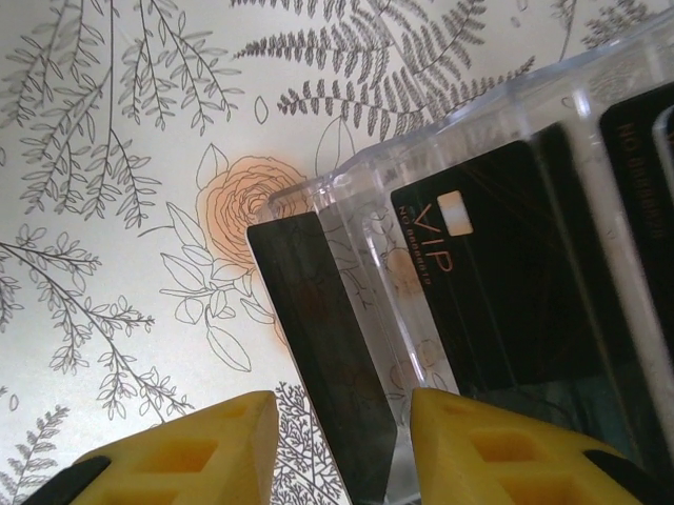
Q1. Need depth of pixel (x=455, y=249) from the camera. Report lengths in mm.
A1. Relative to the camera, pixel (x=455, y=249) sits at a depth of 107 mm.

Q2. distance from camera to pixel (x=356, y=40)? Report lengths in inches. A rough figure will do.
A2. The range from the camera to pixel (x=356, y=40) is 6 in.

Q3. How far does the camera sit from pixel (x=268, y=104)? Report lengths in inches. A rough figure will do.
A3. Pixel (x=268, y=104) is at a depth of 6 in.

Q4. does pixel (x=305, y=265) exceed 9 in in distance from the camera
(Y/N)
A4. N

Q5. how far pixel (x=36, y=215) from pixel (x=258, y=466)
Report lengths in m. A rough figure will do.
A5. The Euclidean distance from pixel (x=36, y=215) to pixel (x=258, y=466) measures 0.11 m.

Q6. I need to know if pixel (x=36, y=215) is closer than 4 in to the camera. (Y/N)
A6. N

